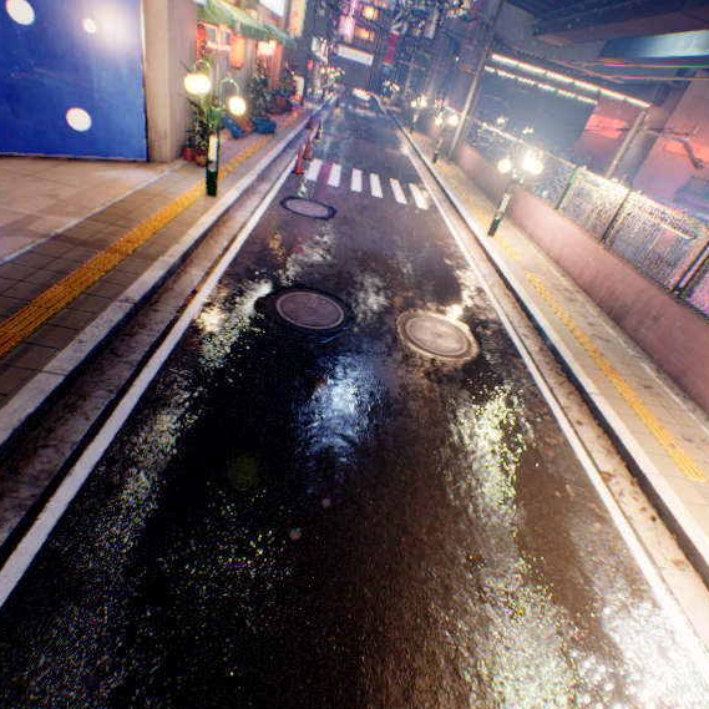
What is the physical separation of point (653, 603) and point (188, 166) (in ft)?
37.8

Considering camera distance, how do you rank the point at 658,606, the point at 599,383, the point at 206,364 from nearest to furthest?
the point at 658,606 < the point at 206,364 < the point at 599,383

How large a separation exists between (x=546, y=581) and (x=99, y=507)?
12.2ft

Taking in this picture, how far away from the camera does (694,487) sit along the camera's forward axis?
15.1ft

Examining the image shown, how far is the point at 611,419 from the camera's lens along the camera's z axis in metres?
5.31

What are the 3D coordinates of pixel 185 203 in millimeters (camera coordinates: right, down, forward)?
(-3320, -2985, 7815)

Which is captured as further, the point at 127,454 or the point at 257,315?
the point at 257,315

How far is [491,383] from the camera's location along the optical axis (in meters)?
5.72

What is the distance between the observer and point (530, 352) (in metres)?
6.71

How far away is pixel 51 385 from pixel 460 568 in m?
3.95

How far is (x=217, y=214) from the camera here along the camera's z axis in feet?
25.5

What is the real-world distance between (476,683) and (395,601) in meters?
0.71

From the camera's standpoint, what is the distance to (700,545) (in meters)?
3.94

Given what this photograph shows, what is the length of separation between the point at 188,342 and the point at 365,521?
2992mm

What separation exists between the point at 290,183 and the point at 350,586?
10918 millimetres

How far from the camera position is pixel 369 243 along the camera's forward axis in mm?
9075

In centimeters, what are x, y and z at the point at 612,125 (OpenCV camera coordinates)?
(2497, -2222, 3688)

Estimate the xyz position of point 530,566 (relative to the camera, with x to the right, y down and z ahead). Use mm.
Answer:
(1566, 1870, 3583)

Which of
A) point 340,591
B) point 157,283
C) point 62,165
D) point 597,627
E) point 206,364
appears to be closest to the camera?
point 340,591

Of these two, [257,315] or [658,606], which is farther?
[257,315]

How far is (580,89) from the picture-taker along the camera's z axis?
139 feet

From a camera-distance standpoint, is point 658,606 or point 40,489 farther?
point 658,606

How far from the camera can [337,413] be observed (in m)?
4.54
